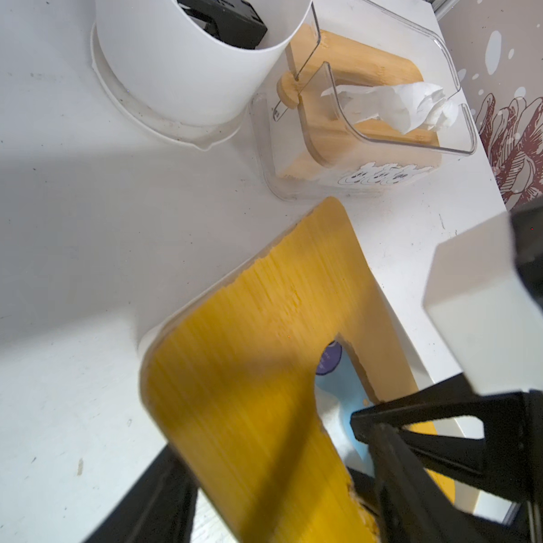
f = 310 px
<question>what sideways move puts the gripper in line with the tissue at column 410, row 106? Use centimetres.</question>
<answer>right: 7.8</answer>
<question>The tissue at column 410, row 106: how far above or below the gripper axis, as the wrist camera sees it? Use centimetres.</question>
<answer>up: 8.5</answer>
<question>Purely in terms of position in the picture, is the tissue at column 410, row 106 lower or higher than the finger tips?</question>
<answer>higher</answer>
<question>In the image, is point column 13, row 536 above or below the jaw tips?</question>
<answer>below</answer>
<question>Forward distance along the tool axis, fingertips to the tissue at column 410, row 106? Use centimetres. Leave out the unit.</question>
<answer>15.7</answer>
